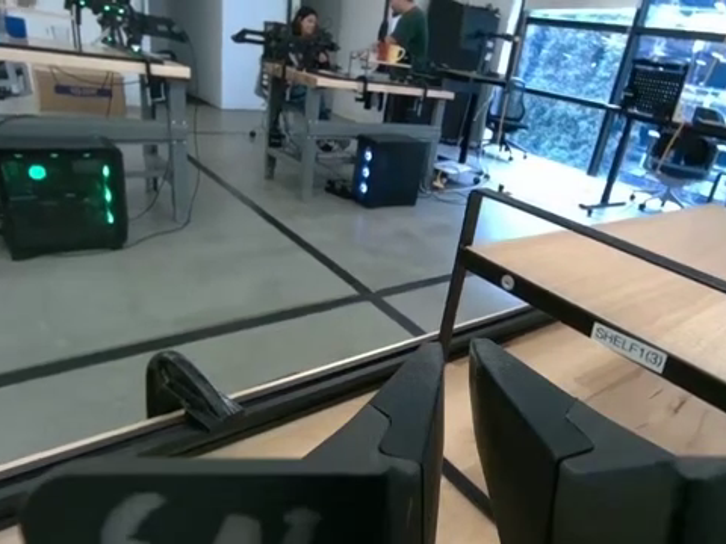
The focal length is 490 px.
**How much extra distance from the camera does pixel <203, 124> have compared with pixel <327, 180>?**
0.92 m.

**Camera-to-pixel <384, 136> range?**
3.16 m.

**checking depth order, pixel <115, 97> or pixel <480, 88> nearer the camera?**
Pixel <115, 97>.

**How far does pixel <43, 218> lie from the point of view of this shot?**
2.19 m.

